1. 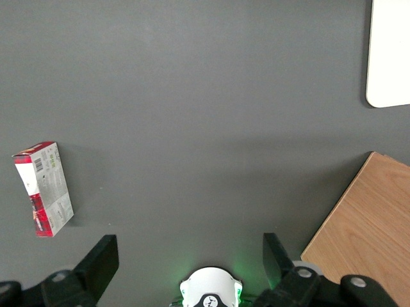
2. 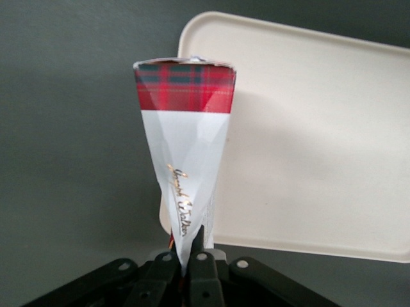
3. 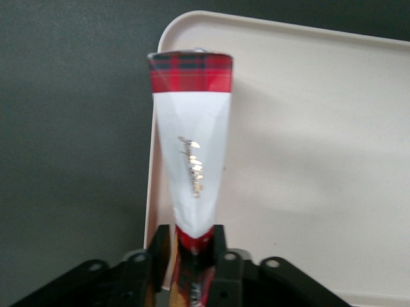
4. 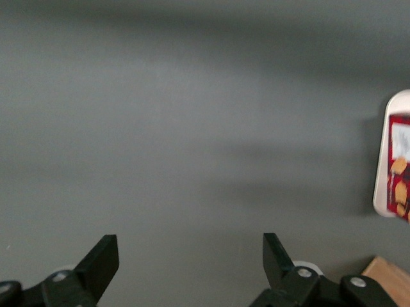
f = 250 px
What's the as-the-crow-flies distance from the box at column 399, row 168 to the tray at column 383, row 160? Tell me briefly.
~3.2cm

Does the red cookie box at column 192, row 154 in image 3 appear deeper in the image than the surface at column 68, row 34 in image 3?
No.

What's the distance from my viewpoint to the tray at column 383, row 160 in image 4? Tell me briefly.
Depth: 52.4cm.

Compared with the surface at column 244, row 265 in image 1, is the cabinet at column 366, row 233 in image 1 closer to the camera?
Yes.

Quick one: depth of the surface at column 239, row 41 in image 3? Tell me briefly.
About 20.9cm.

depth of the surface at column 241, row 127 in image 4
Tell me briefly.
About 52.8cm from the camera.

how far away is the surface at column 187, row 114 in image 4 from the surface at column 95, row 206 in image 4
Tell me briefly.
Roughly 31.4cm.

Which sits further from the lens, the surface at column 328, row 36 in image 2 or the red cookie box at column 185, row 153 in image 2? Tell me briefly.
It would be the surface at column 328, row 36 in image 2.

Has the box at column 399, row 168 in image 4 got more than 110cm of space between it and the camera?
No.

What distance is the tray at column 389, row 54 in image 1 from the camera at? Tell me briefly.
I'd say 53.8cm.

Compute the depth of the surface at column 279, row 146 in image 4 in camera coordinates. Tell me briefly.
It's 53.3cm away.

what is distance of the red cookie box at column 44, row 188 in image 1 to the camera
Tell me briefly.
Somewhere near 57.8cm.

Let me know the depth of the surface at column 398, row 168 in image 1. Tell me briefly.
The camera is 52.3cm from the surface at column 398, row 168 in image 1.

